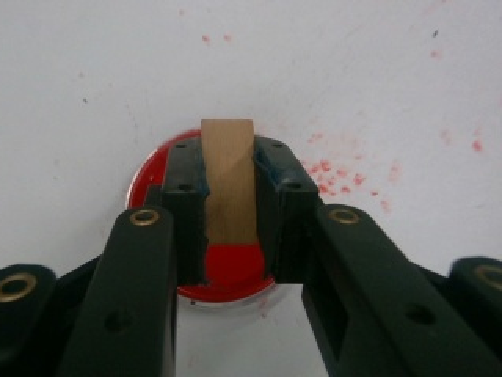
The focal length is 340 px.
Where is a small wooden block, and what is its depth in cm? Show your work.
Location: (228, 135)
Edge pixels: (227, 119), (230, 243)
Size in pixels = sqrt((230 - 227)^2 + (243 - 119)^2) = 124 px
Physical size ≈ 3.8 cm
Distance = focal length * physical size / size in pixels = 340 * 3.8 / 124 = 10.4 cm
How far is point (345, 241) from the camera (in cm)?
7.1
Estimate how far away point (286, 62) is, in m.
0.181
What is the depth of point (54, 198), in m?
0.167
